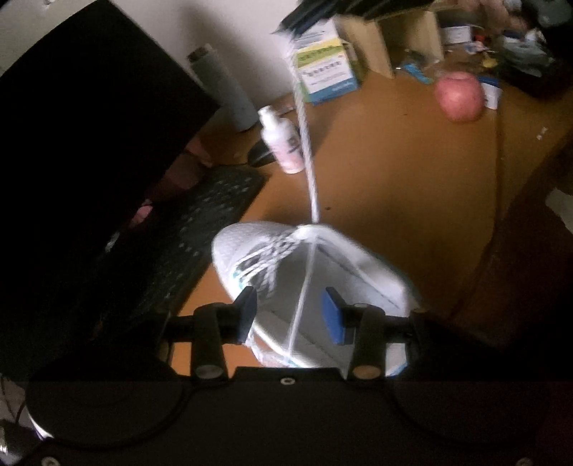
**Question:** Between pixel 403,230 and pixel 302,238, which is further from where the shot was taken?
**Answer:** Pixel 403,230.

**Question:** How much is the distance from pixel 372,338 to pixel 403,230?
**Answer:** Approx. 8.4 inches.

**Question:** Tell me the distance from the viewpoint to pixel 388,153.
**Answer:** Approx. 13.3 inches.

**Question:** Given pixel 291,67 and pixel 178,446, return the one farther from the camera.
**Answer:** Pixel 291,67.

**Question:** How far away does pixel 372,338 sit from the point where this was shot?
**Answer:** Approx. 3.1 inches.

**Question:** how far away is pixel 174,62 from the camera in this shot
**Answer:** Approx. 13.2 inches.

